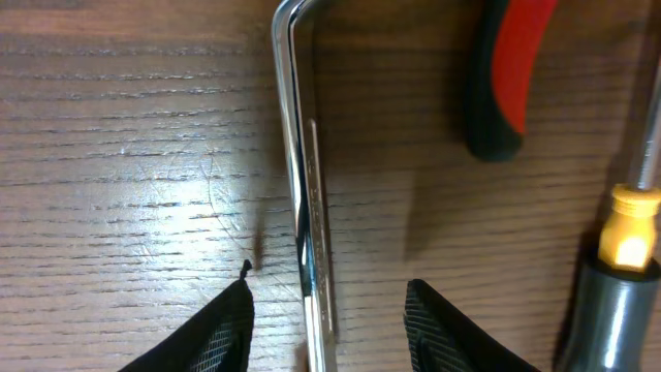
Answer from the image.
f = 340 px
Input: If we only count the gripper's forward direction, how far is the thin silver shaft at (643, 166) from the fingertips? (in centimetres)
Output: 1.2
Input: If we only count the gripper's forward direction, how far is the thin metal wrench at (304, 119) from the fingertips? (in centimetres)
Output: 1.4
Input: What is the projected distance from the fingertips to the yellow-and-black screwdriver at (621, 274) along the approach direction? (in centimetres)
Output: 0.6
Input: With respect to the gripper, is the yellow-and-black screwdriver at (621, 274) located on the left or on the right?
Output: right
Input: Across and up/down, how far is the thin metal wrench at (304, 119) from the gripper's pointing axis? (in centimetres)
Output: left: 0.6, up: 5.0
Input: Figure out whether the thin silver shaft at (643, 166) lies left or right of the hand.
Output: right
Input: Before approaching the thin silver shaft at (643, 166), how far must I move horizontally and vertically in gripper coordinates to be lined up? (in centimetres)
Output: right: 8.6, up: 3.8
